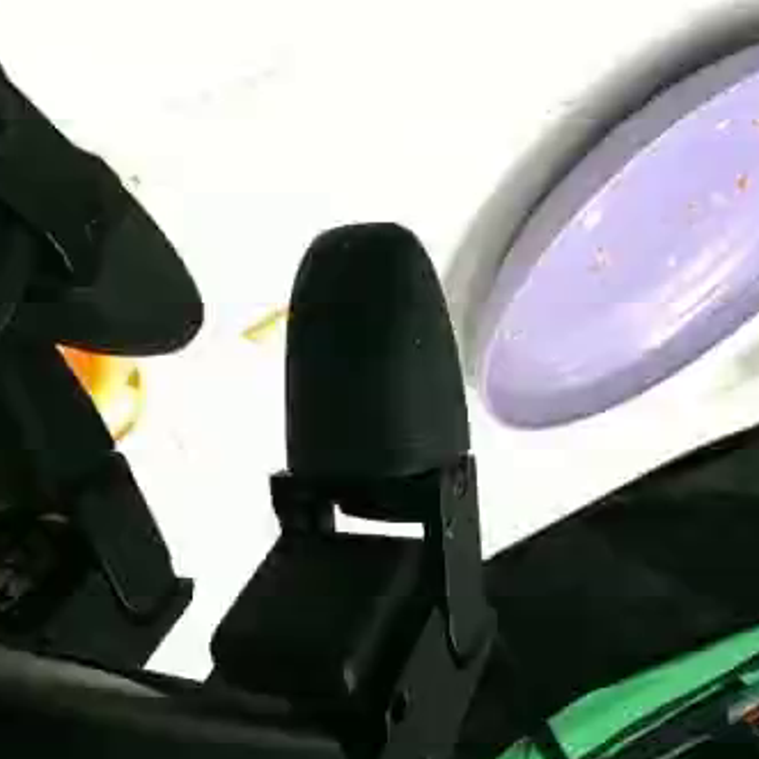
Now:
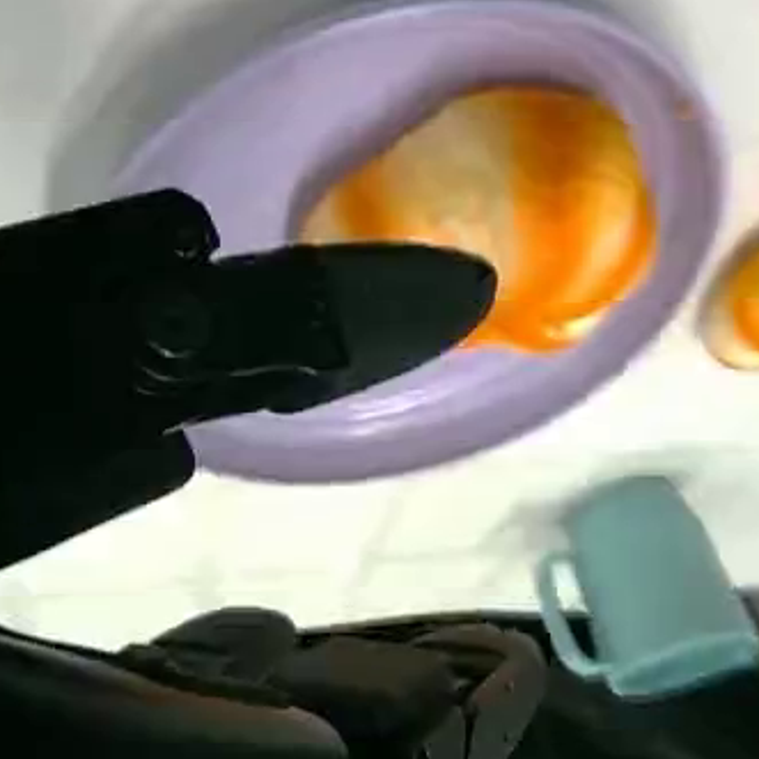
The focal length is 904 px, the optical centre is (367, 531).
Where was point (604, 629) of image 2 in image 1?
out of view
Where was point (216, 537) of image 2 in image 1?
[518, 467]
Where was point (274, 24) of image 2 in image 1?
[582, 134]
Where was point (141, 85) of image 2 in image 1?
[501, 208]
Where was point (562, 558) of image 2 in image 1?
out of view
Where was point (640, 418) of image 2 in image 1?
out of view
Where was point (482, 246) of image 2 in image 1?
out of view
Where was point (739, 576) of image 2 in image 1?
out of view
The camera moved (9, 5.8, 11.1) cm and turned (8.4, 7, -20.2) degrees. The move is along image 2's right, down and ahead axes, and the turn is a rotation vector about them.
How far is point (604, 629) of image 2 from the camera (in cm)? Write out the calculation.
Match in image 1: out of view, so can't triangulate
Depth by eye ≈ 44.9 cm
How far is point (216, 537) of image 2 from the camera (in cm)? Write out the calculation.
Match in image 1: (518, 467)
Lens distortion: small
Corrected for the turn = (518, 467) rotated by (-8.4, -7, 20.2) degrees = (398, 634)
Shift in x = 398 - 216 = 182 px
Pixels from centre = 398 - 367 = 31 px
Depth = (focal length × move right - pixels from centre × move ahead) / shift = (904 × 9 - 31 × 11.1) / 182 = (8136 - 344.1) / 182 = 7791.9 / 182 = 42.8 cm
